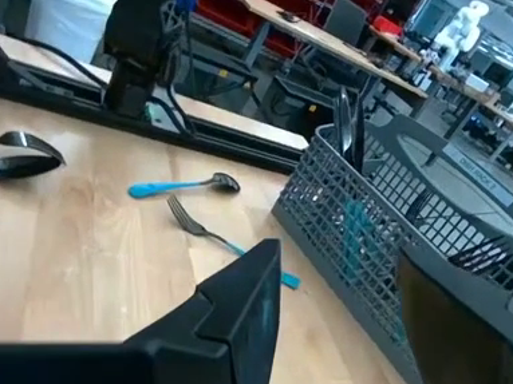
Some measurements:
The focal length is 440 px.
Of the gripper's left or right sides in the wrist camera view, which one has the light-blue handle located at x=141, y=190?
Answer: left
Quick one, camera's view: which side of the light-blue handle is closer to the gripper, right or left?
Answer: right
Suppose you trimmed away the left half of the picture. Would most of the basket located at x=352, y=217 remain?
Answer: yes
